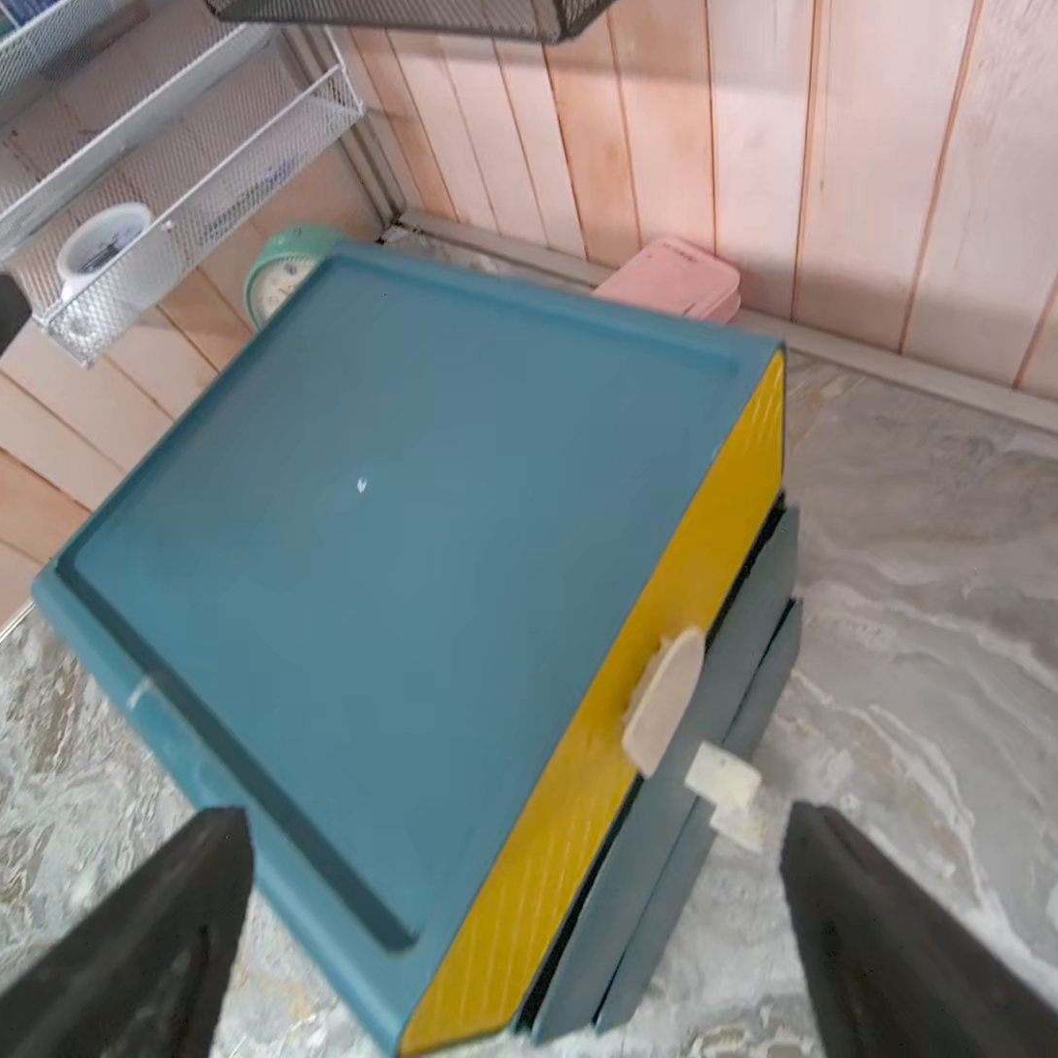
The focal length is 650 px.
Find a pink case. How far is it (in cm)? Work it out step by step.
Pixel: (670, 279)
Endpoints: (623, 265), (738, 291)
Size in pixels = √((738 − 623)² + (291 − 265)²) = 118 px
Real size ≈ 9.6 cm
Distance = focal length × real size / size in pixels = 650 × 9.6 / 118 = 52.9 cm
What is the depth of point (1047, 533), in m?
0.346
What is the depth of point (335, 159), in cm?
68.2
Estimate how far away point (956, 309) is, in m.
0.418
